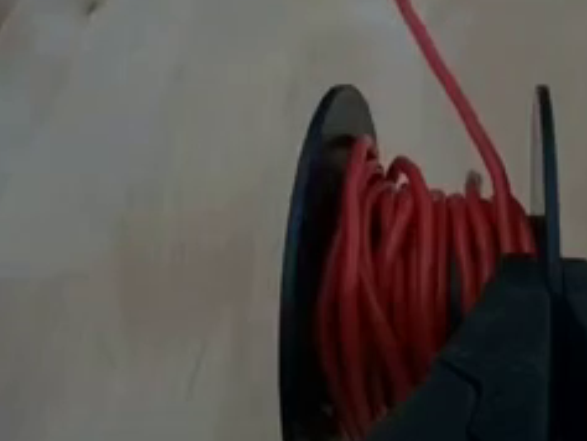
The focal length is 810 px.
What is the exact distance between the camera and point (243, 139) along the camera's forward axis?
24.9 centimetres

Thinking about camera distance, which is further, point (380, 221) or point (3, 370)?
point (3, 370)

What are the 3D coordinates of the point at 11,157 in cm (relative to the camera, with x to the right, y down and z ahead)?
(-8.7, -2.1, 28.0)

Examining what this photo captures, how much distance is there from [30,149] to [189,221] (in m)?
0.075

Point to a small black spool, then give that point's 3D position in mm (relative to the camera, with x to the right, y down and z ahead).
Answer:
(323, 244), at (5, 3, 119)

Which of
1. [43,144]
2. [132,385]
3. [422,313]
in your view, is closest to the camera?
[422,313]

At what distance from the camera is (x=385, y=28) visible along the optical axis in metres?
0.264

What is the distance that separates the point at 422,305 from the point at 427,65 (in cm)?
14.9

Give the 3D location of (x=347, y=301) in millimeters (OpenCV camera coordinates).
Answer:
(8, 11, 112)

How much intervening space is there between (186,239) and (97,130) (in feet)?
0.219

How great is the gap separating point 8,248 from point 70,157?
36 mm

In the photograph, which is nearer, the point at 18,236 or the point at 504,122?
the point at 504,122

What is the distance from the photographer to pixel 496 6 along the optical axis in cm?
25.4

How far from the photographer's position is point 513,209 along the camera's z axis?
114mm

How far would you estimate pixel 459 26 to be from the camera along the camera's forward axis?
0.830ft

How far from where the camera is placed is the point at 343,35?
269 mm

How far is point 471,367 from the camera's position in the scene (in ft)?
0.238

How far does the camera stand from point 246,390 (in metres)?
0.191
